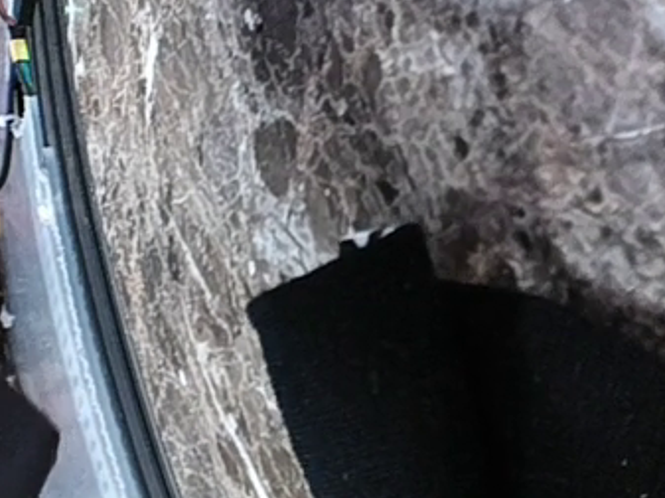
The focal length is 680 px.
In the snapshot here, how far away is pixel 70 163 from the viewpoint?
0.927 ft

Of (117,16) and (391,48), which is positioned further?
(117,16)

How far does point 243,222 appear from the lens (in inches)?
5.72

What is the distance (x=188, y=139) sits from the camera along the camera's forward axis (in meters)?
0.17

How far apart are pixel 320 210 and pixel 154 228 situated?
92 mm

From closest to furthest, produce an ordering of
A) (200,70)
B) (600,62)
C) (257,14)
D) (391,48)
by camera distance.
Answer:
(600,62), (391,48), (257,14), (200,70)

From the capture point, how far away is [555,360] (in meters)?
0.07

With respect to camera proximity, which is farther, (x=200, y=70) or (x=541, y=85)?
(x=200, y=70)

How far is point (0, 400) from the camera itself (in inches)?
3.17

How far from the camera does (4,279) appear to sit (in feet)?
1.92

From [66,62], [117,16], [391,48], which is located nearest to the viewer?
[391,48]

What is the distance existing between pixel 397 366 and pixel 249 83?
0.261ft

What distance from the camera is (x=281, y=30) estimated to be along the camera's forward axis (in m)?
0.12

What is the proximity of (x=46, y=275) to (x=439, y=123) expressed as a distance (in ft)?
1.05

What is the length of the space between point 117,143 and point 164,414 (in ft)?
0.30

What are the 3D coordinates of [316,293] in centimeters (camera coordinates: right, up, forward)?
(-0.2, -0.5, 8.2)

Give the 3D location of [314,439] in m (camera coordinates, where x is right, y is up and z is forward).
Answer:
(-0.002, -0.023, 0.079)

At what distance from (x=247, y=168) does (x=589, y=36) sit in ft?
0.28

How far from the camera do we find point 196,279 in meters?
0.17

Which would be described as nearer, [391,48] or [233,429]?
[391,48]

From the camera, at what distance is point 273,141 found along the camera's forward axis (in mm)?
131

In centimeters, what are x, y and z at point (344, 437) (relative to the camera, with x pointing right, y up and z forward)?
(0.1, -2.2, 7.7)
